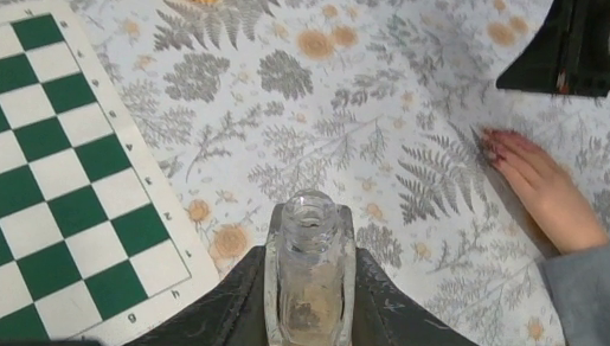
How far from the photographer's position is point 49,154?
434mm

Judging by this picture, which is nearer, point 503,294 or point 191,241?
point 191,241

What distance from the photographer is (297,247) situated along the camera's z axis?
12.2cm

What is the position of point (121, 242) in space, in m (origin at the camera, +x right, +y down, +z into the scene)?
(-0.149, 0.057, 0.415)

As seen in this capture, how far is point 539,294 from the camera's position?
19.41 inches

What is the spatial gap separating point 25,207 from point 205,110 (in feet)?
0.581

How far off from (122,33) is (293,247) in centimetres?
45.5

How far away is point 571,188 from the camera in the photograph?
0.514m

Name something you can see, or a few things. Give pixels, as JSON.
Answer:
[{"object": "clear bottle", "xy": [310, 302]}]

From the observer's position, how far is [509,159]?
0.530 m

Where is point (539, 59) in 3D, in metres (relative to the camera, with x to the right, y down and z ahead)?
(0.210, -0.101, 0.454)

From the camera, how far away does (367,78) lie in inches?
22.26

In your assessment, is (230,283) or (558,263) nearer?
(230,283)

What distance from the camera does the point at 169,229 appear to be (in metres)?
0.430

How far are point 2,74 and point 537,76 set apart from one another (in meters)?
0.477

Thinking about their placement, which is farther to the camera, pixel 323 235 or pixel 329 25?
pixel 329 25

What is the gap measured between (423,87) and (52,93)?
38.1 centimetres

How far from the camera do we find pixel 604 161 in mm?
601
